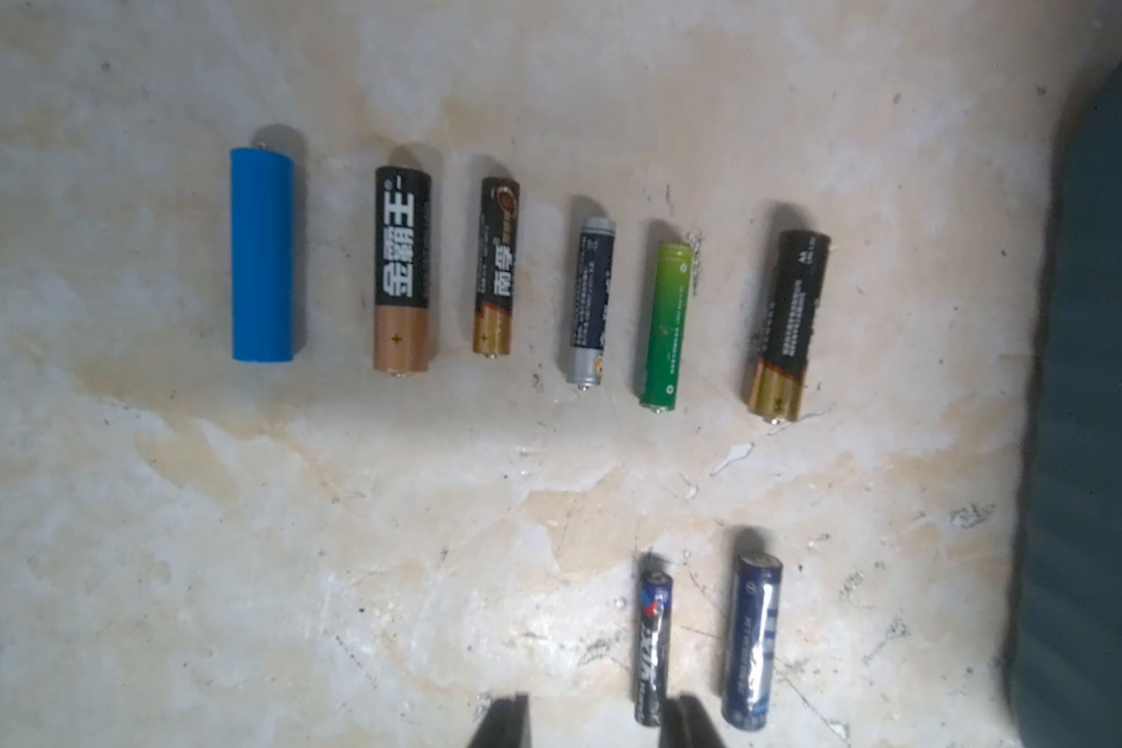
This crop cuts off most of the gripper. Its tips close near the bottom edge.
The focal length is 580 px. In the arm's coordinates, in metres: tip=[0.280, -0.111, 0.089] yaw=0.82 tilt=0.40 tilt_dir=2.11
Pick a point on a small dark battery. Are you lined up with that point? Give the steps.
Small dark battery: pixel (656, 582)
Spot straight below the gripper: (582, 554)
Offset right in the picture: about 0.021 m
Offset up in the picture: about -0.006 m
Picture right, in the arm's axes = (cos(yaw), sin(yaw)) = (cos(0.82), sin(0.82)) = (0.682, 0.731)
Picture up, in the arm's axes = (-sin(yaw), cos(yaw)) = (-0.731, 0.682)
Move = offset right * picture right + offset up * picture up = 0.021 * (0.682, 0.731) + (-0.006) * (-0.731, 0.682) = (0.019, 0.011) m
Goal = tip + move = (0.280, -0.111) + (0.019, 0.011) = (0.299, -0.100) m
Distance to move = sqrt(0.019^2 + 0.011^2) = 0.022 m
Lined up (within 0.02 m)? 0.022 >= 0.02, so no
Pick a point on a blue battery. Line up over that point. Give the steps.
Blue battery: pixel (260, 169)
Spot straight below the gripper: (582, 554)
Offset right in the picture: about -0.077 m
Offset up in the picture: about 0.097 m
Picture right, in the arm's axes = (cos(yaw), sin(yaw)) = (cos(0.82), sin(0.82)) = (0.682, 0.731)
Picture up, in the arm's axes = (-sin(yaw), cos(yaw)) = (-0.731, 0.682)
Move = offset right * picture right + offset up * picture up = -0.077 * (0.682, 0.731) + 0.097 * (-0.731, 0.682) = (-0.123, 0.010) m
Goal = tip + move = (0.280, -0.111) + (-0.123, 0.010) = (0.157, -0.101) m
Distance to move = sqrt((-0.123)^2 + 0.010^2) = 0.123 m
Lined up to begin with (within 0.02 m)? 0.123 >= 0.02, so no
